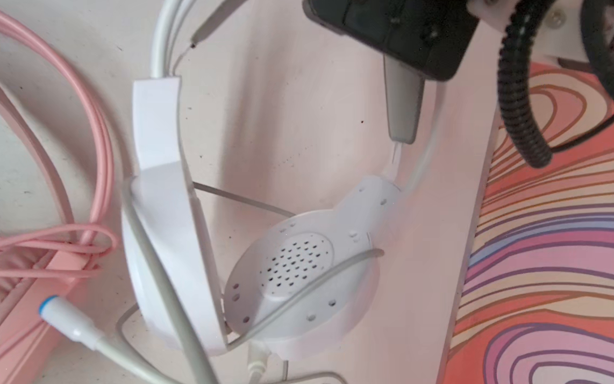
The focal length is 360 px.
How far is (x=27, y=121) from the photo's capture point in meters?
0.245

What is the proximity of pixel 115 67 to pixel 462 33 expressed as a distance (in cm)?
23.2

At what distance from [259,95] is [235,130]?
35 millimetres

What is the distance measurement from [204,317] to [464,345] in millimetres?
458

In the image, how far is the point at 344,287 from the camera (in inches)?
7.87

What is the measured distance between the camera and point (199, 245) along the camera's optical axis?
173mm

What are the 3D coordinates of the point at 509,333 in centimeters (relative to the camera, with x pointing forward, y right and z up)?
(45.8, 26.3, -17.2)

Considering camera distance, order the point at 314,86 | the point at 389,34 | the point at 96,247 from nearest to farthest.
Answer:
the point at 389,34 → the point at 96,247 → the point at 314,86

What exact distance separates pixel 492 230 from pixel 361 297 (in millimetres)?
364

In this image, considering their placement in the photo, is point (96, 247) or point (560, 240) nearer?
point (96, 247)

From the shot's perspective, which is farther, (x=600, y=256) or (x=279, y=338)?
(x=600, y=256)

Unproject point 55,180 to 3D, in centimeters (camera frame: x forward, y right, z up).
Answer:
(23.3, -15.8, 0.6)

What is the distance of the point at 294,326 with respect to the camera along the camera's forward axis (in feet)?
0.636

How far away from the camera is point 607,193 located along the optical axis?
382 mm

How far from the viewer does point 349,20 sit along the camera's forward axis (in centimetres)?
13.3

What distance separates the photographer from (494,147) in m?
0.492

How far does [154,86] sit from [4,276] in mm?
116

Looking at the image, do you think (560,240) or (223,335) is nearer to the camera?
(223,335)

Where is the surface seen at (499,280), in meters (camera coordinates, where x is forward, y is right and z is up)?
(0.475, 0.257, -0.111)

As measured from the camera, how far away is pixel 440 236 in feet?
1.469

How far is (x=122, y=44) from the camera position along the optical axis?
0.262 meters

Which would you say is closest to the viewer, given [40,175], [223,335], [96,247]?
[223,335]

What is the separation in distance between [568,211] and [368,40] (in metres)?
0.401
